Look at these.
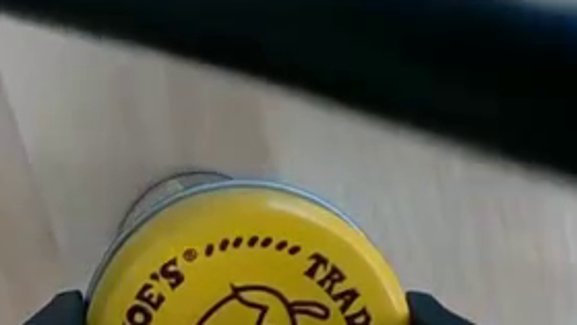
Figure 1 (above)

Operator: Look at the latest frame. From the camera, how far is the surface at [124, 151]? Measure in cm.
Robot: The surface at [124, 151] appears at a camera distance of 19.5 cm.
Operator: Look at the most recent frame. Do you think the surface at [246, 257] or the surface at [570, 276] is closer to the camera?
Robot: Checking the surface at [246, 257] against the surface at [570, 276], the one with less depth is the surface at [246, 257].
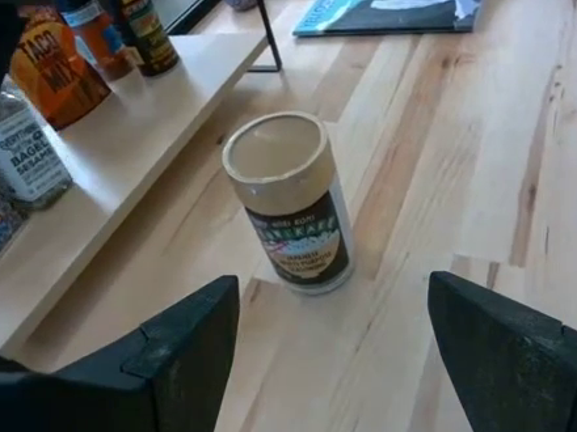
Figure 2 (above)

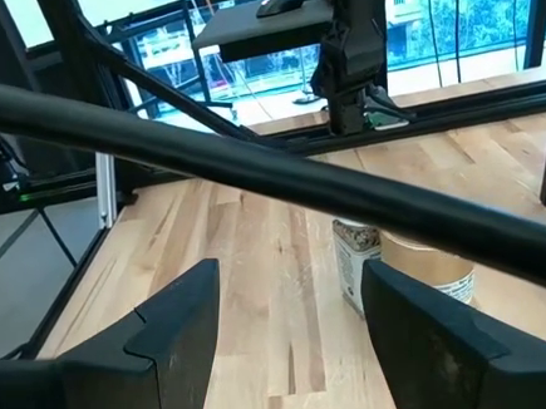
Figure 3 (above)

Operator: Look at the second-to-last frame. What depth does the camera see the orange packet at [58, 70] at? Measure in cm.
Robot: The distance from the camera to the orange packet at [58, 70] is 42.9 cm.
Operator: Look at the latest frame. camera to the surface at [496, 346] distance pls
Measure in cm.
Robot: Judging by eye, the surface at [496, 346] is 6.2 cm from the camera.
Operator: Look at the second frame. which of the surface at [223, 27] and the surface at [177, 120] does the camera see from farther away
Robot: When the surface at [223, 27] and the surface at [177, 120] are compared by camera distance, the farther is the surface at [223, 27].
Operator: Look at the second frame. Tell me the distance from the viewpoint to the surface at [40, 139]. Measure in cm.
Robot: The depth of the surface at [40, 139] is 35.2 cm.
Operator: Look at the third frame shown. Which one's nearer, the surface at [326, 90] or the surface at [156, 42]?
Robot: Comparing the surface at [326, 90] with the surface at [156, 42], the nearer to the camera is the surface at [326, 90].
